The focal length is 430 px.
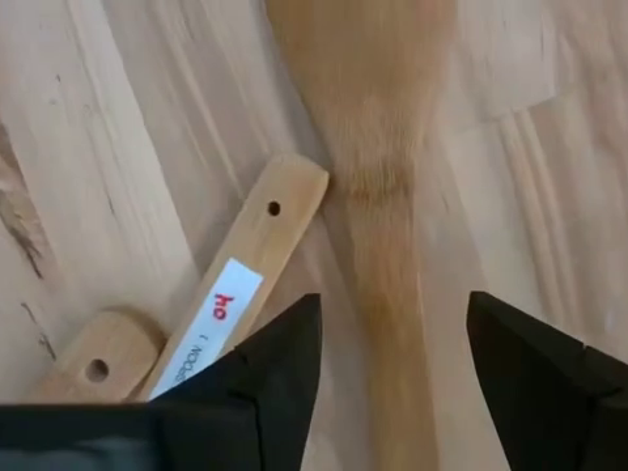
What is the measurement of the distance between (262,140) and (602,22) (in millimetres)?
114

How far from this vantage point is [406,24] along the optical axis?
12.9 cm

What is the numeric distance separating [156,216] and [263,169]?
39 millimetres

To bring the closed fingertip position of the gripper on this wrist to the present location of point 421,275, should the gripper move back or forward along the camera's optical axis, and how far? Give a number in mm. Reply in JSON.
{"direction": "forward", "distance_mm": 31}

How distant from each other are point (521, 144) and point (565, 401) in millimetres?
94

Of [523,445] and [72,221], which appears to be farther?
[72,221]

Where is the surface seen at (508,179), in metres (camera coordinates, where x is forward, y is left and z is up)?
(0.133, -0.064, 0.018)

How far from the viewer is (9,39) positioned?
145 millimetres

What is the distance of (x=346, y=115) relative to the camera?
5.26 inches

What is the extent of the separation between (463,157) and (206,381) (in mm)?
106

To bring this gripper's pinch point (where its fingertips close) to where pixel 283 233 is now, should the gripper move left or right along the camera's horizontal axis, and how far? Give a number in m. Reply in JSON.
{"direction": "left", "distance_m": 0.032}

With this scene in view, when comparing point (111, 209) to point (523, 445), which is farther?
point (111, 209)

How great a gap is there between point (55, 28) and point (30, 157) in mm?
42

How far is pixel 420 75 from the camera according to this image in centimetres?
13.2

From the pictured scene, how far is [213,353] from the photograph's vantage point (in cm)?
14.4

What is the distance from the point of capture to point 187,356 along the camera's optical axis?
0.479ft

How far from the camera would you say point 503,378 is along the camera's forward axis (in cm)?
8.2

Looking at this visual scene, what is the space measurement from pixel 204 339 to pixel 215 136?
66 millimetres

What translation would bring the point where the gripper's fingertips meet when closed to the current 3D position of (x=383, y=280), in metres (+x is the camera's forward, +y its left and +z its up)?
(0.030, 0.000, 0.004)

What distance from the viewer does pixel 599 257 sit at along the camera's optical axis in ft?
0.429

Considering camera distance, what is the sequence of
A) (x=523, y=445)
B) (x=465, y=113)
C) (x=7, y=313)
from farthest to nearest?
1. (x=7, y=313)
2. (x=465, y=113)
3. (x=523, y=445)

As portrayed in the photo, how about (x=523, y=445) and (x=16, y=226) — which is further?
(x=16, y=226)

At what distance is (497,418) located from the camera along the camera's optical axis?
8.5 cm

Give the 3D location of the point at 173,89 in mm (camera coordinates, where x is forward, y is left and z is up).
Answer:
(140, 44, 47)

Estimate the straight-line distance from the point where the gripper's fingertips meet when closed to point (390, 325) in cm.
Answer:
3.4

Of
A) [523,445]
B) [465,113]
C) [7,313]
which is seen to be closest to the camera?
[523,445]

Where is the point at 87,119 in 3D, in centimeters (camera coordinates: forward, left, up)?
(14.5, 7.3, 3.7)
